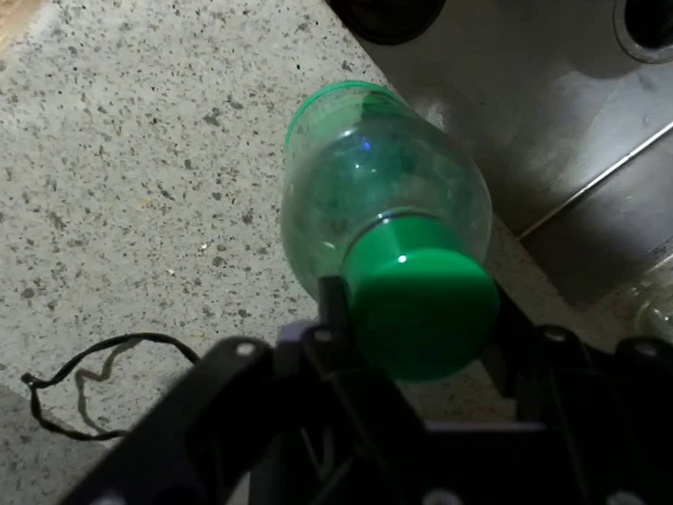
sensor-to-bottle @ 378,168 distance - 0.18 m
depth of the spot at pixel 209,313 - 0.44 m
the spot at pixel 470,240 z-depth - 0.18 m
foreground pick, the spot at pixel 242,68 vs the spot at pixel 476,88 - The spot at pixel 242,68
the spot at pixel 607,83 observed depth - 0.56 m
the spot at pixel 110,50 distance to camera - 0.34 m
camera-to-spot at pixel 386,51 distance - 0.51 m
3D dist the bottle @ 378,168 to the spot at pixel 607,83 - 0.49 m
